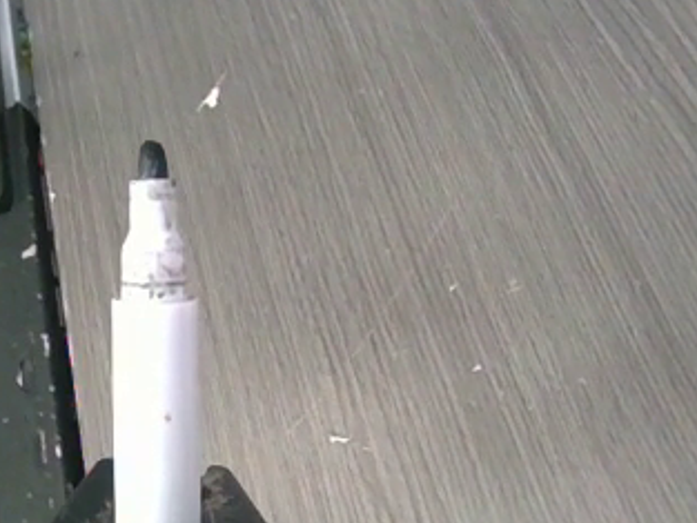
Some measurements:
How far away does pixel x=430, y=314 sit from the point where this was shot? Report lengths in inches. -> 14.8 in
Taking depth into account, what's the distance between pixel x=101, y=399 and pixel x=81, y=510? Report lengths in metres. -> 0.315 m
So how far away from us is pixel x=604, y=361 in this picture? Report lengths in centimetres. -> 34.3 cm
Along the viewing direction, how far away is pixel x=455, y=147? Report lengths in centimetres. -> 40.5 cm
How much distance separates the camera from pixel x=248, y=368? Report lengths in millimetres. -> 396 mm
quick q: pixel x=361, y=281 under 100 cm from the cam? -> yes
